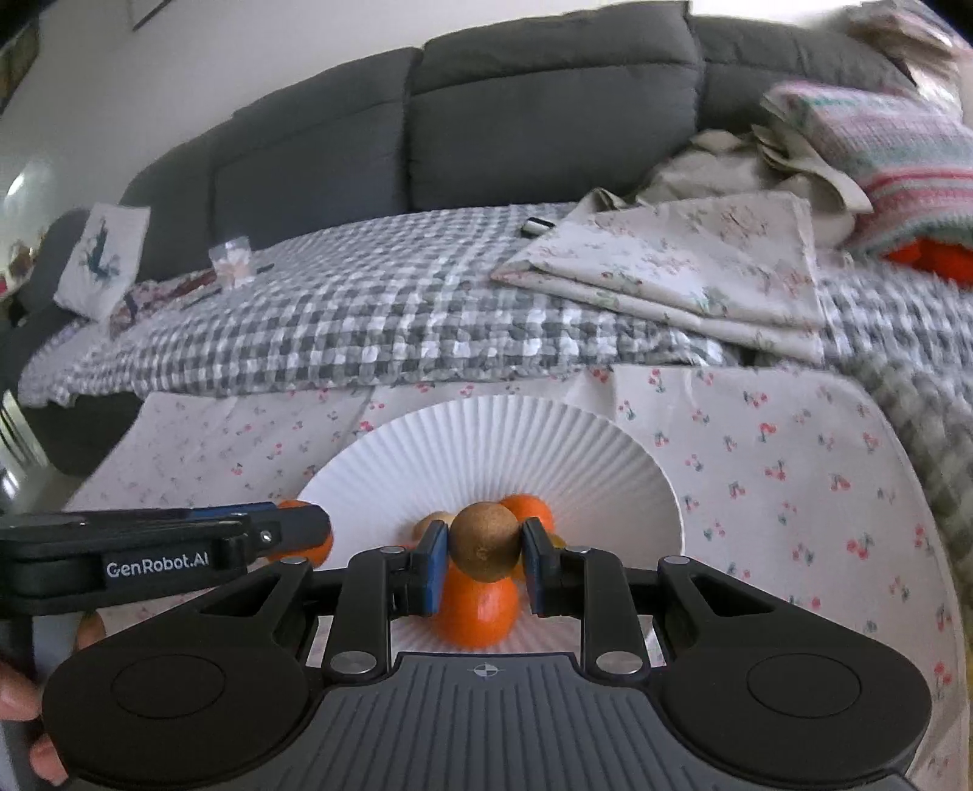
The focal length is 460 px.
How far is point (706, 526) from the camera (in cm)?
23.3
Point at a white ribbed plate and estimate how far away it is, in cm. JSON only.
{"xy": [608, 450], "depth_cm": 25.5}
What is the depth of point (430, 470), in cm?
28.7
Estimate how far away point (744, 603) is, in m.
0.068
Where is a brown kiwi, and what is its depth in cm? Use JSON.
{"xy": [484, 541], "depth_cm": 12.5}
